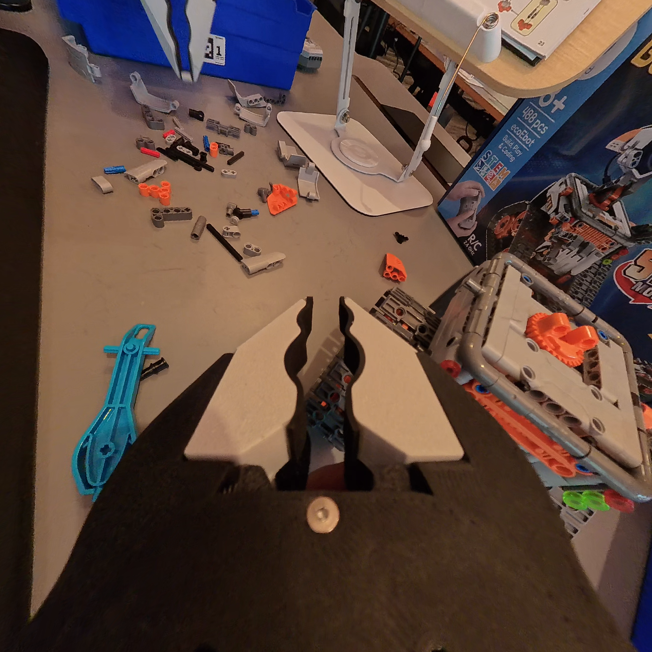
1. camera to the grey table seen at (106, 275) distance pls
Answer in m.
~0.194 metres
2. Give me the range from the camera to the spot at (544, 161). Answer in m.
~0.282 metres
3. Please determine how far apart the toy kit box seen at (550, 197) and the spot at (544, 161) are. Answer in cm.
~3.9 centimetres
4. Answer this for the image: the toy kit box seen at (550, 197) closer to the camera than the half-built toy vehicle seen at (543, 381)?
no
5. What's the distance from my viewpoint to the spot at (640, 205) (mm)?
~226 millimetres
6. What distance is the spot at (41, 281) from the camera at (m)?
~0.177 metres
